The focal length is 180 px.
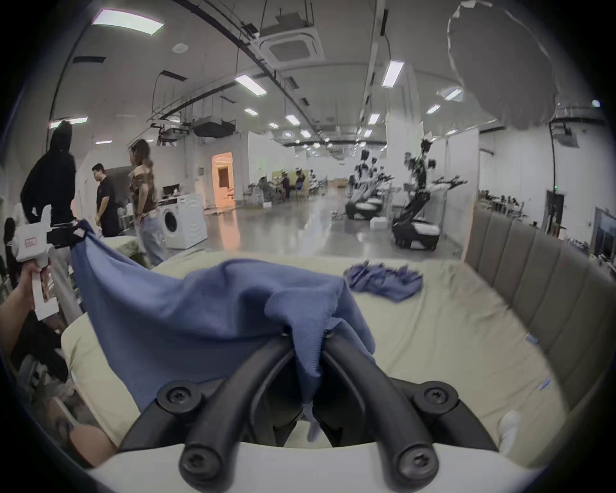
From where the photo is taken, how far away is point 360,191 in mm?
3896

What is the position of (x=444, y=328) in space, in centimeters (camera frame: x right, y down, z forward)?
(45.3, 27.0, 45.5)

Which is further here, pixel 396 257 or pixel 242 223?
pixel 242 223

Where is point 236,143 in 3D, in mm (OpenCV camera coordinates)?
(-2886, -4203, 6312)

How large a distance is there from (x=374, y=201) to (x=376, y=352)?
434.2 cm

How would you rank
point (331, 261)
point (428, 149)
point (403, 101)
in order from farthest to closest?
point (403, 101), point (428, 149), point (331, 261)

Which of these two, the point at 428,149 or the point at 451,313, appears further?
the point at 428,149

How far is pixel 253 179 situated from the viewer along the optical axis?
6914 mm

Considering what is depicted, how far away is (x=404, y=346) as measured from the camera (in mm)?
428

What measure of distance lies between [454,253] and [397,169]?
413.8 centimetres

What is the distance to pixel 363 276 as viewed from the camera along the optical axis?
750 millimetres

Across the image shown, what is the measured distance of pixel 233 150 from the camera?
21.197ft

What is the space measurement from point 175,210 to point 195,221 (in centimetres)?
43.1

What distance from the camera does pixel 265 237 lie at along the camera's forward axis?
3148 mm

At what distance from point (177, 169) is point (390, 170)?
27.260ft

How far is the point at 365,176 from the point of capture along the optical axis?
3684mm

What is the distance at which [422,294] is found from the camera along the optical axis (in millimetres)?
647

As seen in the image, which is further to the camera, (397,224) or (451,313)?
(397,224)

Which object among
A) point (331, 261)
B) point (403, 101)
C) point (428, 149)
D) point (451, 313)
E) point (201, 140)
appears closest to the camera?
point (451, 313)

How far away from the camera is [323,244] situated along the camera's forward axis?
275.9 centimetres

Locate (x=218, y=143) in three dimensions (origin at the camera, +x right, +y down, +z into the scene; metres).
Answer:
(-3.842, -4.417, 6.396)

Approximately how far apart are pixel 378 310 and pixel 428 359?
25.7cm

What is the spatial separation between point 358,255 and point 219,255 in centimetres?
172.2
